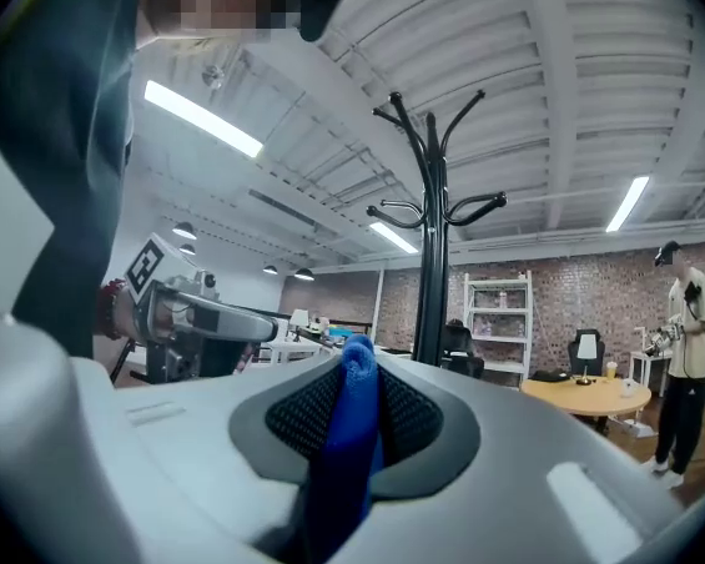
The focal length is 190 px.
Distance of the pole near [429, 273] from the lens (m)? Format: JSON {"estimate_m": 0.34}
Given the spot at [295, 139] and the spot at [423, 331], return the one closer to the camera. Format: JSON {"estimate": "spot at [423, 331]"}
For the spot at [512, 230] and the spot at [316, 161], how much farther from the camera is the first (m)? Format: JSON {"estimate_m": 0.56}
